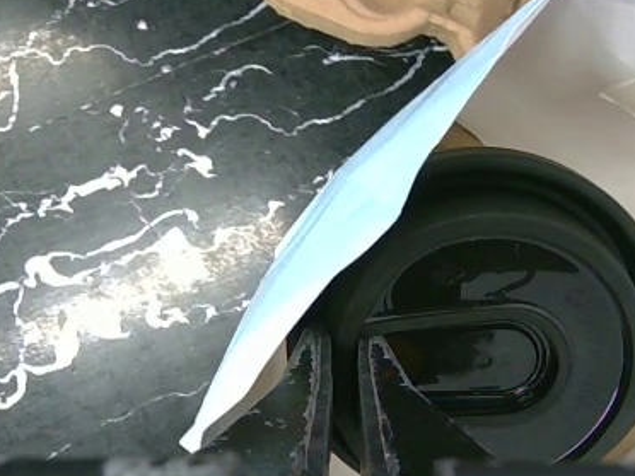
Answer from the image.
**In three-dimensional space, how far apart are the spot at (94, 16) and the spot at (391, 74) (m)? Tell me briefly.**
Roughly 0.168m.

**For the spot at (94, 16) and the spot at (367, 43), whose distance to the camera is larger? Tell me briefly.**
The more distant is the spot at (94, 16).

**Checking: how far is the spot at (246, 161) from my camera right now (m)? Tell me briefly.**
0.385m or so.

**What is the distance between the camera and the spot at (301, 69) (m)? Tell me briefly.**
Maybe 0.380m.

**What's the range from the camera to the spot at (149, 330) (m)? Tell me briefly.**
0.394m from the camera.

**How long would a straight line from the spot at (149, 330) to the spot at (246, 161) be (m)? Tell me briefly.**
The distance is about 0.114m.

**what is distance of the spot at (11, 360) to the camera
Measure in m. Tell me briefly.**
Maybe 0.397m.

